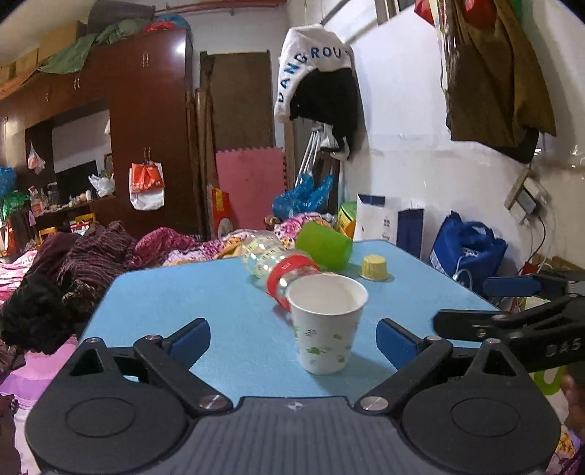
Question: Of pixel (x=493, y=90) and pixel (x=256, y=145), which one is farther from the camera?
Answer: It would be pixel (x=256, y=145).

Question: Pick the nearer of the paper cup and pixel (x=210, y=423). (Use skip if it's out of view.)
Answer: Pixel (x=210, y=423), it seems.

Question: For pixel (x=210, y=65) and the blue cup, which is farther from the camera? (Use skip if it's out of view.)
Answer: skip

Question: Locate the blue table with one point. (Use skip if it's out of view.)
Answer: (x=183, y=292)

